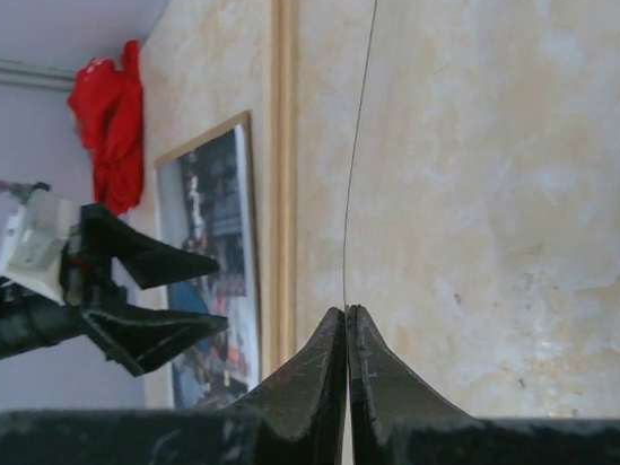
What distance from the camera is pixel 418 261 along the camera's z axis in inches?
11.48

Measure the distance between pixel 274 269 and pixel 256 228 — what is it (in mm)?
57

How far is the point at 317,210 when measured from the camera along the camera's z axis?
0.383m

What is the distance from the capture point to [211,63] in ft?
1.812

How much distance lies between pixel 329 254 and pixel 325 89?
12.3 centimetres

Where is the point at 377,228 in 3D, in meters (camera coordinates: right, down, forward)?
(0.046, -0.002, 0.322)

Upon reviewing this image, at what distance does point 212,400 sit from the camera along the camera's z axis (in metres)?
0.578

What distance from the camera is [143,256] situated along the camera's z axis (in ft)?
1.457

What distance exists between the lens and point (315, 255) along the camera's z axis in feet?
1.271

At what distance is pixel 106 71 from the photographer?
0.787 metres

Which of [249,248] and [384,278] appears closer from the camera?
[384,278]

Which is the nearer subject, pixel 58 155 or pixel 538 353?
pixel 538 353

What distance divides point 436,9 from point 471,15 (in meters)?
0.027

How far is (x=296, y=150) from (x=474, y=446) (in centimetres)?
38.4

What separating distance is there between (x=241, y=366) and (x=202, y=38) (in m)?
0.364

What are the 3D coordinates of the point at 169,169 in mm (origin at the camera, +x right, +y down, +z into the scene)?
(-181, -82, 666)

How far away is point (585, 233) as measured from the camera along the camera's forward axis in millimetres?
203

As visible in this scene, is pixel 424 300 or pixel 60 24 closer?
pixel 424 300

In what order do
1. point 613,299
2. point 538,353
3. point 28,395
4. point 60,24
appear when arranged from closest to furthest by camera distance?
point 613,299, point 538,353, point 60,24, point 28,395

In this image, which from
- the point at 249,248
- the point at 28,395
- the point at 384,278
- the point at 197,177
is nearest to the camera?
the point at 384,278

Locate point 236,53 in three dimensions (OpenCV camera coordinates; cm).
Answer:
(-7.1, -17.6, 49.6)

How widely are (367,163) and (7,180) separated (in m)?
0.754

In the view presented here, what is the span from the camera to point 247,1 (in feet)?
1.549
